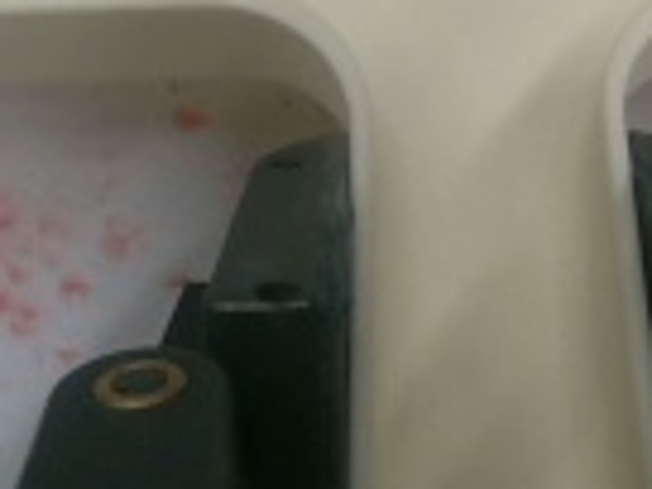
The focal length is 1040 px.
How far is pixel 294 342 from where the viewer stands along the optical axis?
76mm

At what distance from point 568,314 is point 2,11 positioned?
6.1 cm

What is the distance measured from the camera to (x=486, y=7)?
11.8cm

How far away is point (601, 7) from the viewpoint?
0.116 meters

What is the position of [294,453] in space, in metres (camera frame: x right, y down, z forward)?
(-0.002, 0.016, 0.078)

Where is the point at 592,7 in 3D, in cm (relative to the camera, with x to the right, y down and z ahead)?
(3.0, -2.7, 11.7)

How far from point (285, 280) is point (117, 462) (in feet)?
0.065

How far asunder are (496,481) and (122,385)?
0.042 m

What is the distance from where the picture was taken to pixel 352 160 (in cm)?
9.9

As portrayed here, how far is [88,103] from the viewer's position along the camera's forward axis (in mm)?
140

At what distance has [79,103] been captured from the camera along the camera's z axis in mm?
140

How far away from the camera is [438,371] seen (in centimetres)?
10.5

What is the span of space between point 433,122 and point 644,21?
0.026 meters

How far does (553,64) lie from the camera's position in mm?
115

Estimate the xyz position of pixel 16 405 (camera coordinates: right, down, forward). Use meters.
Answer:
(-0.038, 0.020, 0.133)

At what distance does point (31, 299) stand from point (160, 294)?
1.6 centimetres

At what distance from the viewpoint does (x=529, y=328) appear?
105 mm
